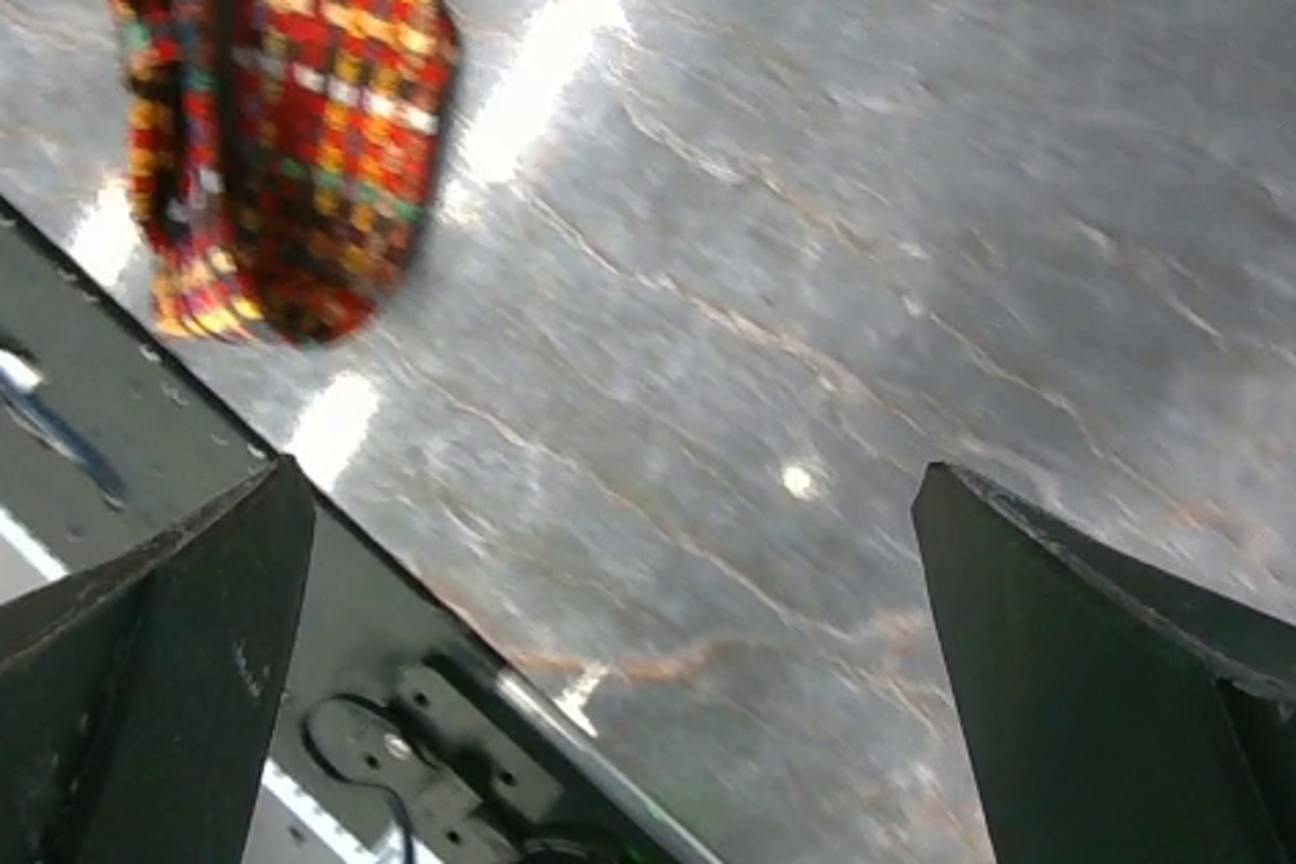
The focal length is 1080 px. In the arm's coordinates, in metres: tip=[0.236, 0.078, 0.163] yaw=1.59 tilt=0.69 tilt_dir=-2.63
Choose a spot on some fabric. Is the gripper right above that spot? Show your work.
Fabric: at (282, 213)
Spot straight below the gripper: (829, 281)
Offset right in the picture ≈ -0.171 m
Offset up in the picture ≈ 0.011 m
Picture right, in the arm's axes = (cos(yaw), sin(yaw)) = (cos(1.59), sin(1.59)) = (-0.019, 1.000)
Picture up, in the arm's axes = (-sin(yaw), cos(yaw)) = (-1.000, -0.019)
Move = offset right · picture right + offset up · picture up = -0.171 · (-0.019, 1.000) + 0.011 · (-1.000, -0.019) = (-0.008, -0.171) m
Target = tip + move = (0.236, 0.078) + (-0.008, -0.171) = (0.228, -0.093) m
Length of the move = √((-0.008)² + (-0.171)²) = 0.171 m
Lined up (within 0.02 m)? 0.171 ≥ 0.02, so no
